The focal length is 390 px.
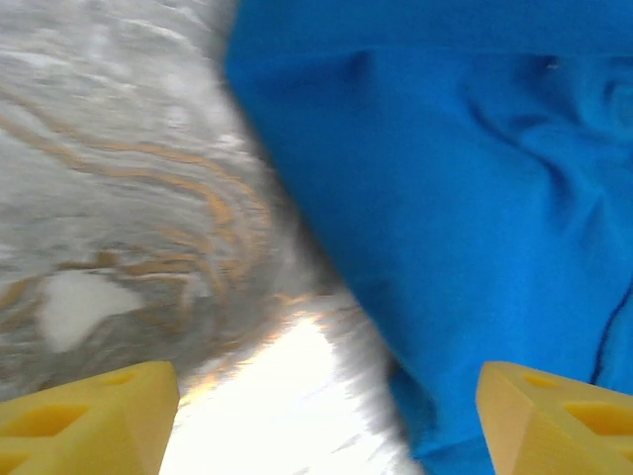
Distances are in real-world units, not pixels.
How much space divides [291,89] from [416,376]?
0.10m

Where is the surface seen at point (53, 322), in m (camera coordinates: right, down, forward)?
(-0.064, 0.020, 0.092)

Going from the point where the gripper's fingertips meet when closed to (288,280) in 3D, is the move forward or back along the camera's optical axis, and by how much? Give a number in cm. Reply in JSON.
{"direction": "forward", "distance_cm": 2.9}

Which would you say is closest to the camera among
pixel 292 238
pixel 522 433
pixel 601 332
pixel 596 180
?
pixel 522 433

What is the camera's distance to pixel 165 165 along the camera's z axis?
0.10 meters

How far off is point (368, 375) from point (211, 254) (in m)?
0.07

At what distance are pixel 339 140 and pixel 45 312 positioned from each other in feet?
0.29

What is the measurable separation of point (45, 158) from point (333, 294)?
0.289 ft

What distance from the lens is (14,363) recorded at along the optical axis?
0.09 m

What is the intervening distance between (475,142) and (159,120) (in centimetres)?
10.0

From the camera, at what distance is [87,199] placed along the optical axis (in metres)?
0.09

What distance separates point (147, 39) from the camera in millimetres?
100

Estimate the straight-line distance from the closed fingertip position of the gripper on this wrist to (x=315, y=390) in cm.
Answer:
3.8

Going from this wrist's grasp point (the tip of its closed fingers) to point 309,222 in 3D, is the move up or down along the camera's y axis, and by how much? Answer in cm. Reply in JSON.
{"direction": "up", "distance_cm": 4.0}

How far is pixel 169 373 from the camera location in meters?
0.09

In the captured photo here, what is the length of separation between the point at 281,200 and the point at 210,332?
0.144 feet

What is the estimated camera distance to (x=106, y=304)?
0.319 ft

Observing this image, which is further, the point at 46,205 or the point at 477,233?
the point at 477,233

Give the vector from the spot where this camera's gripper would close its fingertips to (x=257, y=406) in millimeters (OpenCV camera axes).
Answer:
(-21, 16, 25)

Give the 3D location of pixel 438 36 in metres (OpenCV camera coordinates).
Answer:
(0.035, -0.060, 0.114)

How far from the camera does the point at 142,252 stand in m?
0.10

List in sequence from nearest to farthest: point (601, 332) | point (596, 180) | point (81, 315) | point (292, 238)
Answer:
point (81, 315) → point (292, 238) → point (596, 180) → point (601, 332)

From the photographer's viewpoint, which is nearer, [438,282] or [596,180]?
[438,282]

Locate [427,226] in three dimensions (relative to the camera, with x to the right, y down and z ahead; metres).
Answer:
(0.033, -0.004, 0.121)

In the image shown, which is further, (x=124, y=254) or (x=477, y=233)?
(x=477, y=233)

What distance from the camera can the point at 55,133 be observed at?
0.09 metres

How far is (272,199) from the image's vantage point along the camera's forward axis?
4.65 inches
